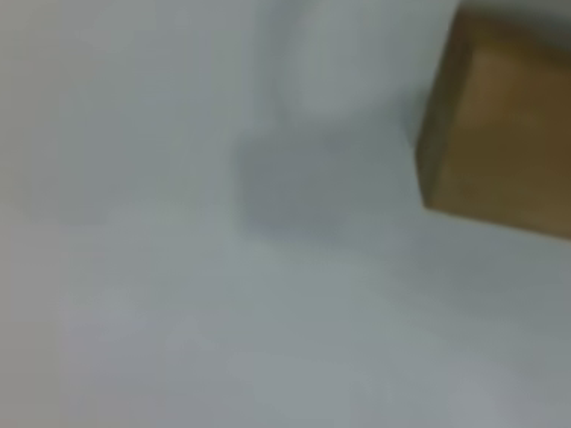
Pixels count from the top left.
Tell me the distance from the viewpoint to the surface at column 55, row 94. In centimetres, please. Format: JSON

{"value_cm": 18.7}

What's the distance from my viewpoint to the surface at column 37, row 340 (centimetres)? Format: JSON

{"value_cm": 21.5}

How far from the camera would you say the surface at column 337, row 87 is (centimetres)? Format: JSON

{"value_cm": 18.4}

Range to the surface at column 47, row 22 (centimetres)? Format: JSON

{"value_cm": 18.0}

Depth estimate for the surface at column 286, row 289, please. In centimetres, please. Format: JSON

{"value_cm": 20.7}

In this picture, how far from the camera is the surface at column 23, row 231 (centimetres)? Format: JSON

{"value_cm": 20.2}

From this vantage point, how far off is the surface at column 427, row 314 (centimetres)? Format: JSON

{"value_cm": 20.8}

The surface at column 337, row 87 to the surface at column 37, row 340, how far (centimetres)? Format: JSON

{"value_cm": 9.1}

